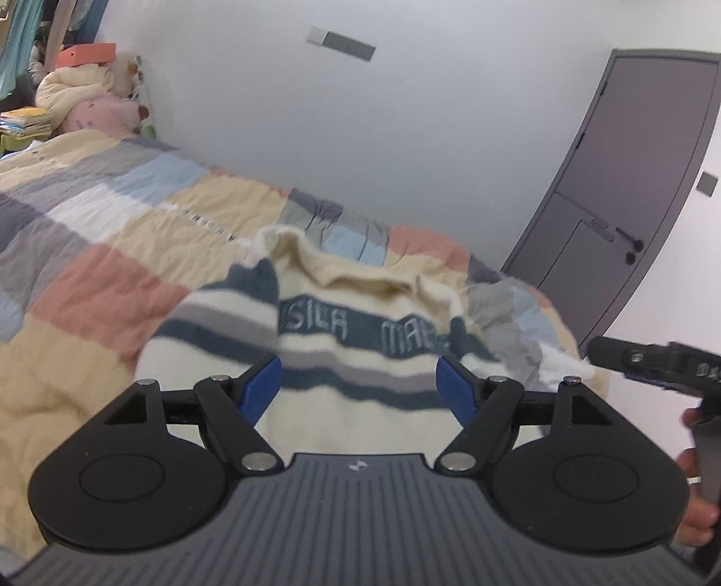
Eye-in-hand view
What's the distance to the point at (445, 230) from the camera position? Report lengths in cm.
191.6 cm

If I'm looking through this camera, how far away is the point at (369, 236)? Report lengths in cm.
86.7 cm

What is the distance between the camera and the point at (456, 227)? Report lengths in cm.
190.3 cm

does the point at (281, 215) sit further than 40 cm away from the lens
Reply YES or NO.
YES

